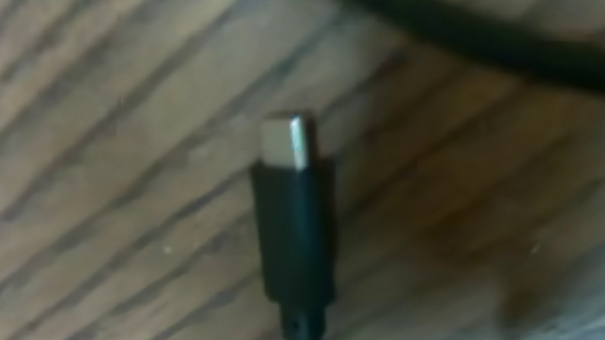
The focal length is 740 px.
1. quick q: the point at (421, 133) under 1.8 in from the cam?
no
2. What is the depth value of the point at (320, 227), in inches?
4.4 in
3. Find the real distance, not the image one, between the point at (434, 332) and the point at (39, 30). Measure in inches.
3.0 in
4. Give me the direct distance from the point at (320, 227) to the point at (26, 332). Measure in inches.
2.2 in
